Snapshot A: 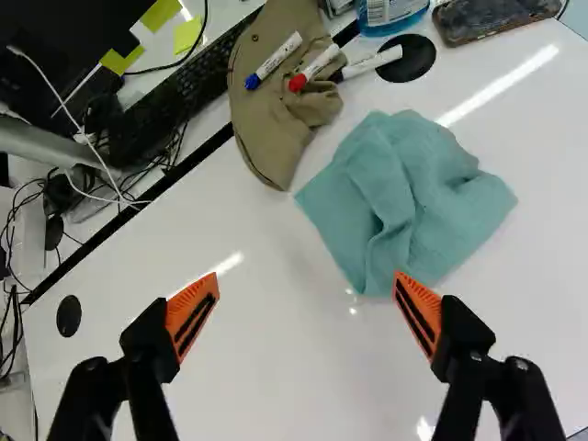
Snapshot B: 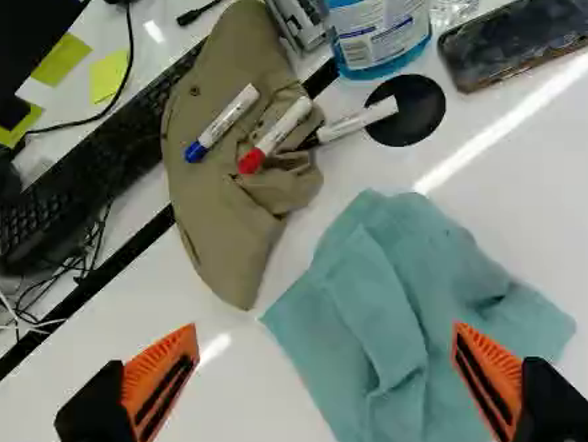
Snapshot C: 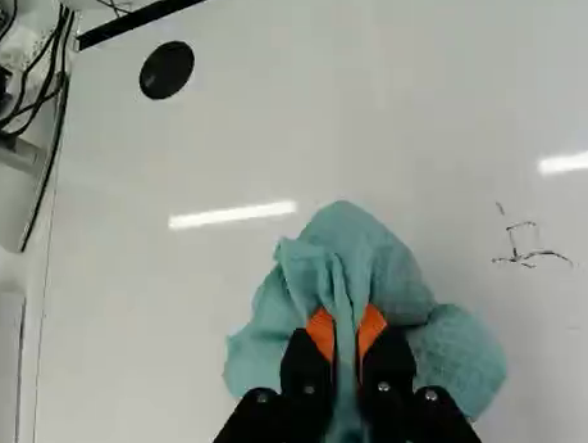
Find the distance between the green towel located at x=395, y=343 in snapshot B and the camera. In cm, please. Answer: 24.7 cm
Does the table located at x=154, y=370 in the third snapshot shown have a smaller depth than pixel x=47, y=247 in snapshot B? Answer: Yes
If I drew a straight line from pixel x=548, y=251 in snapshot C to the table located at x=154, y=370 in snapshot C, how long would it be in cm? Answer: 41.5 cm
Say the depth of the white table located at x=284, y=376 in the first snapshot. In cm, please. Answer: 31.4 cm
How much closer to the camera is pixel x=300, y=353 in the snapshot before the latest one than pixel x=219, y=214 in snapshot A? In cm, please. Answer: 8.5 cm
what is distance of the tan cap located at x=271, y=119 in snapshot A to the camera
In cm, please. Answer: 37.1 cm
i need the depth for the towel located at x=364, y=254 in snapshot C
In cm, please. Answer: 14.3 cm
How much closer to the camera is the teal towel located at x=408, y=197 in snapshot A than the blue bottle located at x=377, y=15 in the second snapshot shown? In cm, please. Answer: 5.7 cm
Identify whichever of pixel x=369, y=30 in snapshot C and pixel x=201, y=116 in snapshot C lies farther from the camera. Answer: Pixel x=201, y=116 in snapshot C
